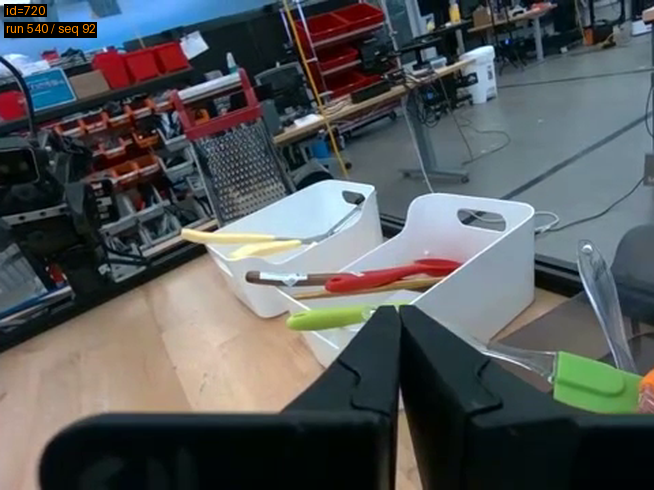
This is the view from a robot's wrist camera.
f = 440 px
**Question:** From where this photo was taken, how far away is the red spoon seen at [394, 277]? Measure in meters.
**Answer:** 0.37 m

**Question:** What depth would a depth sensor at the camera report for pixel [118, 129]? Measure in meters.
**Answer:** 2.20 m

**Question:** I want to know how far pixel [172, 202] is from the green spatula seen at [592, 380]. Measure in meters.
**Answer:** 2.40 m

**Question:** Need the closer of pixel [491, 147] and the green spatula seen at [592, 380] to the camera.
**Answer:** The green spatula seen at [592, 380]

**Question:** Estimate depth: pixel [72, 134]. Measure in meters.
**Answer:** 2.09 m

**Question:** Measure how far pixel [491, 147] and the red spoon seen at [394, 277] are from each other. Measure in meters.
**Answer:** 3.76 m

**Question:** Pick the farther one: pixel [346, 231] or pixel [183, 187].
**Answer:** Pixel [183, 187]

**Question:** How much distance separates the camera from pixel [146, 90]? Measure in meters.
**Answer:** 2.14 m

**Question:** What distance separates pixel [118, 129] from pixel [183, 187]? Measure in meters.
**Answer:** 0.41 m

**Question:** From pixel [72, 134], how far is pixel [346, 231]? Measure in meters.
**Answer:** 2.04 m

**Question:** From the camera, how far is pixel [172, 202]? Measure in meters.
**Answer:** 2.41 m

